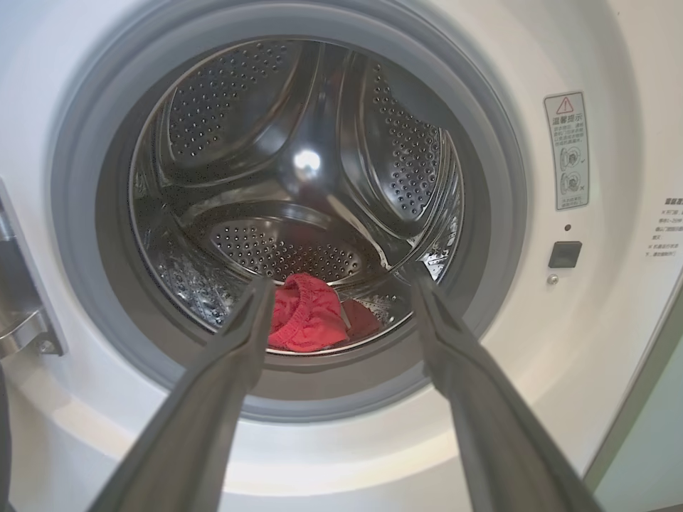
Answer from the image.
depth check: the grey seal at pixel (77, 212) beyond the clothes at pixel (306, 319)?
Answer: No.
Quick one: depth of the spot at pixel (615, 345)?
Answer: Somewhere near 28.1 centimetres.
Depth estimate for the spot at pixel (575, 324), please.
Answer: 27.7 centimetres or so.
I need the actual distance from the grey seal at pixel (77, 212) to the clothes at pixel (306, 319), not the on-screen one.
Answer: roughly 24.8 centimetres
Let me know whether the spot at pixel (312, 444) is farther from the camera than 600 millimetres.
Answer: No.
